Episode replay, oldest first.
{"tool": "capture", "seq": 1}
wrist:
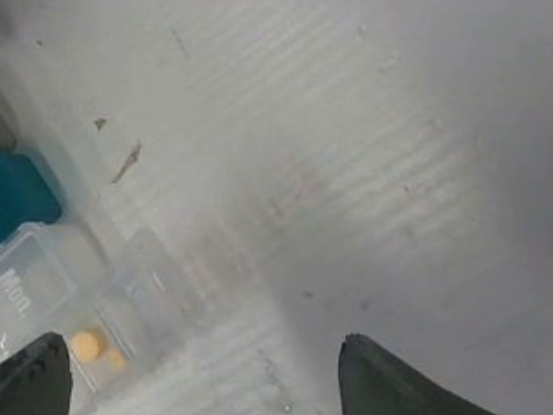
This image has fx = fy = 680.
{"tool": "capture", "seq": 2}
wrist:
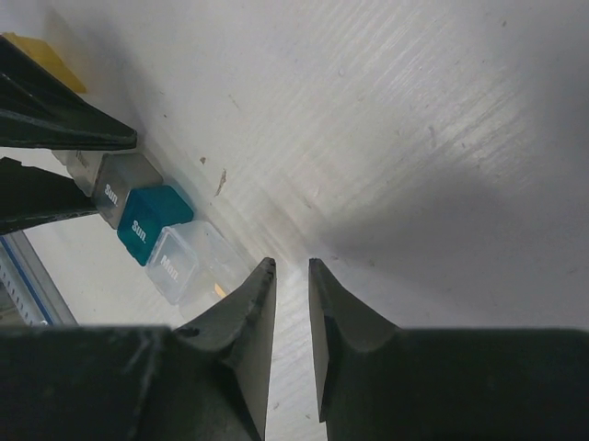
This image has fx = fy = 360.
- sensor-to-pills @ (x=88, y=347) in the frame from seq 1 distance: 0.215 meters
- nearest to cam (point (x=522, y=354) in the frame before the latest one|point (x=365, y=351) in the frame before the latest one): point (x=365, y=351) in the frame before the latest one
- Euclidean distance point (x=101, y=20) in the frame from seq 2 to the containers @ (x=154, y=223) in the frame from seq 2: 0.127 meters
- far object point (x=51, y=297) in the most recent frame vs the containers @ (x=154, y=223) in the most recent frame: point (x=51, y=297) in the most recent frame
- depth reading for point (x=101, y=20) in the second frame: 0.207 meters
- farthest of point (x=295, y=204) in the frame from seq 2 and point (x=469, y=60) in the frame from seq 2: point (x=295, y=204) in the frame from seq 2
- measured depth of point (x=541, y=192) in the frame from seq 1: 0.183 meters
